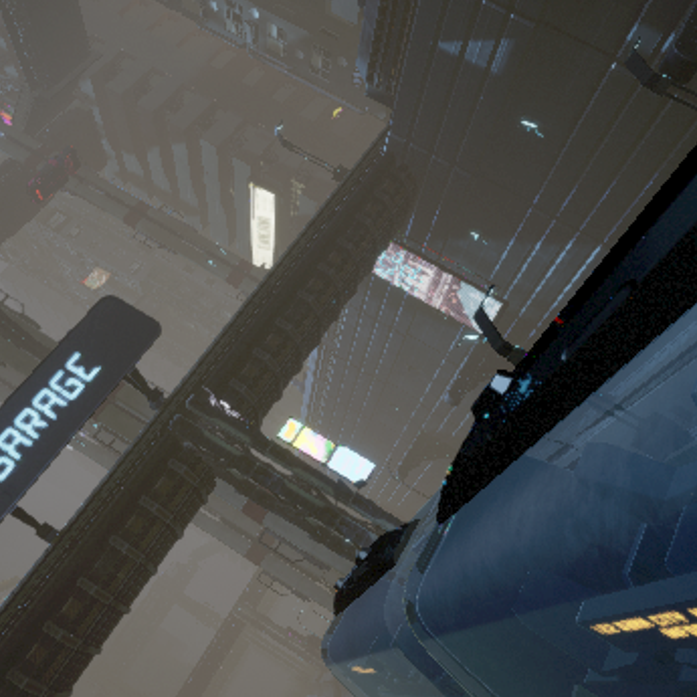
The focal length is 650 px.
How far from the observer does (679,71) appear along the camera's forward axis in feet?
47.5

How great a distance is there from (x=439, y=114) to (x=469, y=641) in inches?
813

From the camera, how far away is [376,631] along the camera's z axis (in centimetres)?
1315

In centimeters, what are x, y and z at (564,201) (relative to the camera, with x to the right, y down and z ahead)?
(759, -507, 2335)

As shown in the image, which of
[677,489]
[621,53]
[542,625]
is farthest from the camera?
[621,53]

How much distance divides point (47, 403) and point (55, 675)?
283 inches

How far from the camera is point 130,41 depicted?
5505 centimetres

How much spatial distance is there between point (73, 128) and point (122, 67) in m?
6.30

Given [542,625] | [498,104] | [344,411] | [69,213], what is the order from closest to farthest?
[542,625] → [498,104] → [344,411] → [69,213]

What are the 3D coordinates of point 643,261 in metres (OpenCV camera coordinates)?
(1.07, -0.30, 2.39)

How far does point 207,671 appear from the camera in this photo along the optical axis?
6410cm

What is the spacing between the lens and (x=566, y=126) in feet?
69.6

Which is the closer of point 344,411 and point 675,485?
point 675,485

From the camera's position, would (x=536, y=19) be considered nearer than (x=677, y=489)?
No

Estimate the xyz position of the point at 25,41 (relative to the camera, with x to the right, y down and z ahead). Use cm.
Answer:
(-2033, -1908, 4208)

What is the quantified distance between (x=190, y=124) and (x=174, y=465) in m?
39.7

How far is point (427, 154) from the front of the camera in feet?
81.3

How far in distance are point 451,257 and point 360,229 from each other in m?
6.24

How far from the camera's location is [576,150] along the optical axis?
21.4 m

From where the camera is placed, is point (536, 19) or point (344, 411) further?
point (344, 411)

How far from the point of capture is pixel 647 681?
4.31 meters

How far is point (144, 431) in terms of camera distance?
18202mm

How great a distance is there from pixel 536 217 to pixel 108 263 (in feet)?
214
